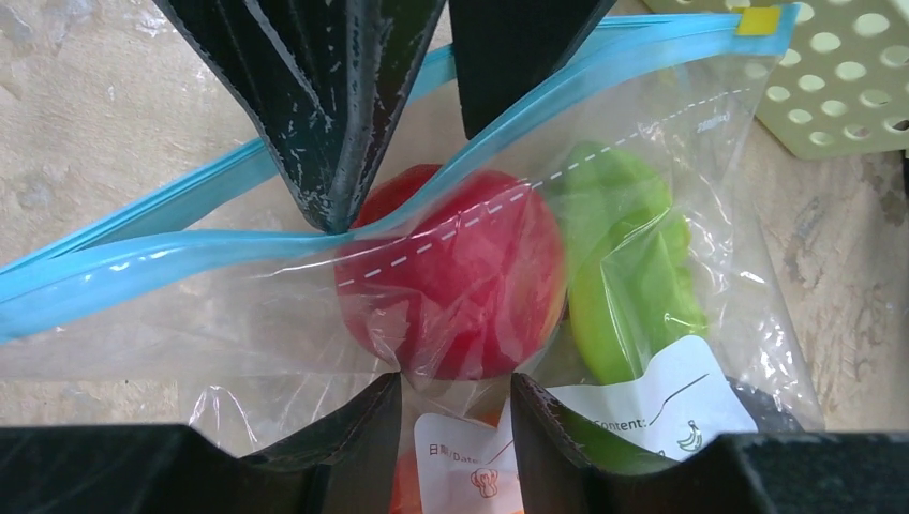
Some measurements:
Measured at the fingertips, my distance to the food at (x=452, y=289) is 37 millimeters.
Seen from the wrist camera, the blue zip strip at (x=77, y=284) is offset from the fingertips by 70 millimeters to the left.
